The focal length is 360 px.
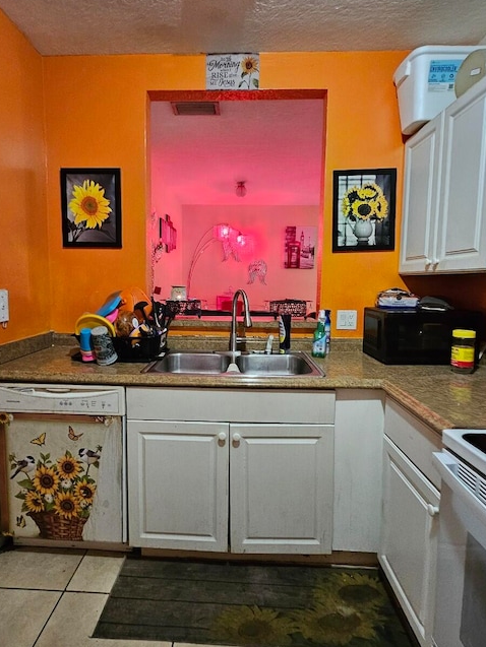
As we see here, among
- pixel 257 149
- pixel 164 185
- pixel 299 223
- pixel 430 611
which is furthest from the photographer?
pixel 299 223

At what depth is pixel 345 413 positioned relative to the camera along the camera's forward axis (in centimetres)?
152

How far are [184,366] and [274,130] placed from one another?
212 centimetres

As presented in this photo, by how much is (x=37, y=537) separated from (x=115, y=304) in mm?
1102

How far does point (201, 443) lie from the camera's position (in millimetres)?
1512

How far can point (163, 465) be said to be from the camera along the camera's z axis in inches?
60.1

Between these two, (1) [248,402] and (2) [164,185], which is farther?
(2) [164,185]

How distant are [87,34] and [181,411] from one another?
6.11 ft

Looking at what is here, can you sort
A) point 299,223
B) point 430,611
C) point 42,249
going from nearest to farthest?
point 430,611, point 42,249, point 299,223

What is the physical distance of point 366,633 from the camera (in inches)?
52.2

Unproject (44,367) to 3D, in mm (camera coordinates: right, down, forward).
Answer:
(-894, 194, 1583)

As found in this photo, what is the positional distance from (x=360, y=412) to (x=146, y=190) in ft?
5.16

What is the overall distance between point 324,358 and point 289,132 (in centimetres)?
206

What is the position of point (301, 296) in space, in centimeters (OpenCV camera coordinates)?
(93, -45, 583)

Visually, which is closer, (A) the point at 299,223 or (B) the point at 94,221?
(B) the point at 94,221

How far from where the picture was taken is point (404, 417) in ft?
4.39

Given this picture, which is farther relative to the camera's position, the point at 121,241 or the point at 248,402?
the point at 121,241

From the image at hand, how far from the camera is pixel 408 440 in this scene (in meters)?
1.29

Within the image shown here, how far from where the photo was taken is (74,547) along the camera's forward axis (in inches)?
65.4

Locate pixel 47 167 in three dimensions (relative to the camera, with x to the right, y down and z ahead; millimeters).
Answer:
(-1091, -872, 1928)

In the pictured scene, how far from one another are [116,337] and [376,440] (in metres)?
1.25

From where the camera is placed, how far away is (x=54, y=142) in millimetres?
1917

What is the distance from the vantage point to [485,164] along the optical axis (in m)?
1.32
